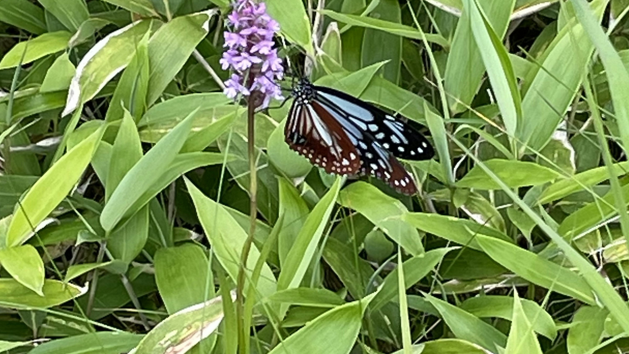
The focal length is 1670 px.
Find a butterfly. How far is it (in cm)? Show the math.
Pixel: (353, 136)
Edge pixels: (290, 109), (428, 159)
Span in the image = √((428 − 290)² + (159 − 109)²) = 147 px
True span ≈ 6.4 cm
Distance = focal length × true span / span in the image = 1670 × 6.4 / 147 = 72.7 cm
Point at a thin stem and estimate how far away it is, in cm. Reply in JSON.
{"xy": [248, 242], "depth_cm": 63.8}
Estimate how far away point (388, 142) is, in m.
0.731
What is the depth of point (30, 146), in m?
0.794
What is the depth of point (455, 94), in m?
0.771
